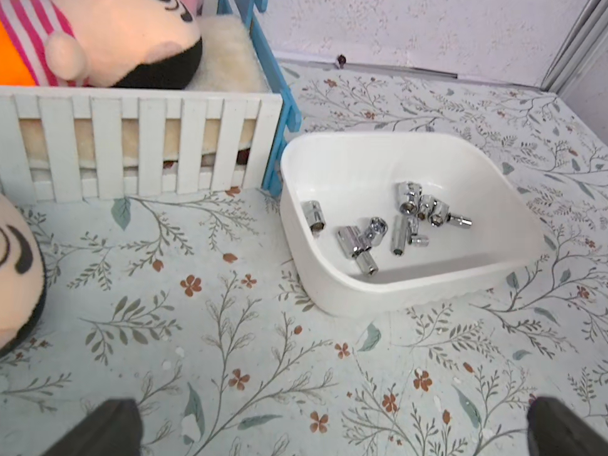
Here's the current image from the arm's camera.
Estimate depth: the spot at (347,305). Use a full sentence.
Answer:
The spot at (347,305) has a depth from the camera of 0.33 m.
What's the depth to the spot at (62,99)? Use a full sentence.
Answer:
Looking through the camera, the spot at (62,99) is about 0.29 m away.
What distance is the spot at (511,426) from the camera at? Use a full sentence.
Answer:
From the lens, the spot at (511,426) is about 0.33 m away.
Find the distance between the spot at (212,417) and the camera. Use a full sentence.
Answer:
The distance between the lens and the spot at (212,417) is 0.29 m.
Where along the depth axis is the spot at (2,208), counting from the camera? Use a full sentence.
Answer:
Looking through the camera, the spot at (2,208) is about 0.26 m away.
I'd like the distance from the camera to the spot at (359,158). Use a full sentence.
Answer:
Along the camera's viewing axis, the spot at (359,158) is 0.42 m out.
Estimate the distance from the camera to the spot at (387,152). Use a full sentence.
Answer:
Judging by eye, the spot at (387,152) is 0.43 m from the camera.
